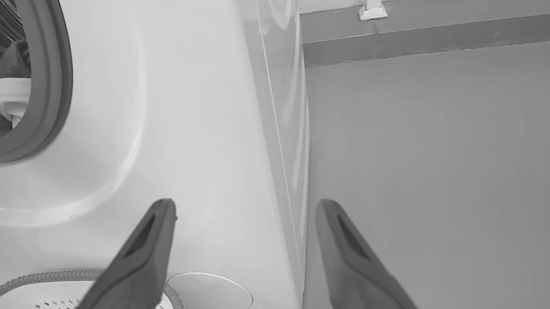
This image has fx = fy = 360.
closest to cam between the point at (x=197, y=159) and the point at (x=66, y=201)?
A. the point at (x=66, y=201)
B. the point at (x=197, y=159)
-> B. the point at (x=197, y=159)
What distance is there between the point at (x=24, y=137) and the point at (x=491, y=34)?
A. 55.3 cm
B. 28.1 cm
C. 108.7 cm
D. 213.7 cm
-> C. 108.7 cm
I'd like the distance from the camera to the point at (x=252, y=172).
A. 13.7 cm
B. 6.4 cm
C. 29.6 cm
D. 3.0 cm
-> C. 29.6 cm
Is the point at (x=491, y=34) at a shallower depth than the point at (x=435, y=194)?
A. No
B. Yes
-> A. No
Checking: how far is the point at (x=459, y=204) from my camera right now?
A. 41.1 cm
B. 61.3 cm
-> B. 61.3 cm
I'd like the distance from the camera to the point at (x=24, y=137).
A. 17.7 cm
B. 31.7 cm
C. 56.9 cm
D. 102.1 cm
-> B. 31.7 cm
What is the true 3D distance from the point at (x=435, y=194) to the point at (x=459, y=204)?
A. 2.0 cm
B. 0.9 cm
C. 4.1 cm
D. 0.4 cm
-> C. 4.1 cm
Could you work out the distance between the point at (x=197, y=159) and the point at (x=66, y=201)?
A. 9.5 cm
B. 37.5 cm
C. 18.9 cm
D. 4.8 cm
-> C. 18.9 cm
